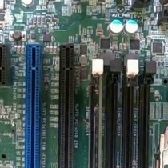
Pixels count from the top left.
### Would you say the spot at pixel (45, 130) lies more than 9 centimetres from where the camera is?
Yes.

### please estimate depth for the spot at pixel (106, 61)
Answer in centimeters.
20.0

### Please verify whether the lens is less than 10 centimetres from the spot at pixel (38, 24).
No.

